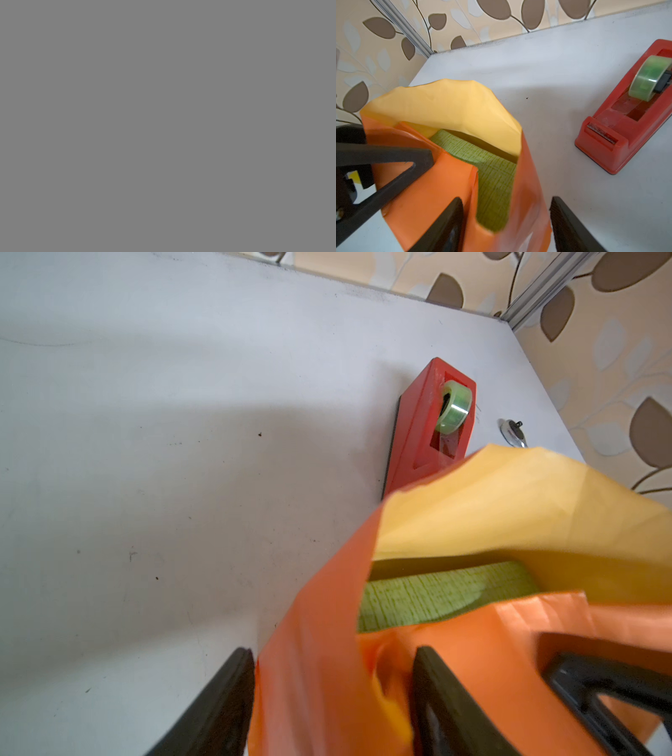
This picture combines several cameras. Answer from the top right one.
distance from camera to pixel (578,151) ... 212 mm.
distance from camera to the worktop located at (563,64) ... 305 mm.
distance from camera to pixel (670,150) ... 168 mm.
distance from camera to pixel (645,86) ... 150 mm.
